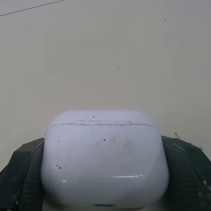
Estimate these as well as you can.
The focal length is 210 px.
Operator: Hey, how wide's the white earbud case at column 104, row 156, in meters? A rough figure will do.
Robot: about 0.05 meters
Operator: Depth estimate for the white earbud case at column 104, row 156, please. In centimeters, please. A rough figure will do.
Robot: about 8 centimeters
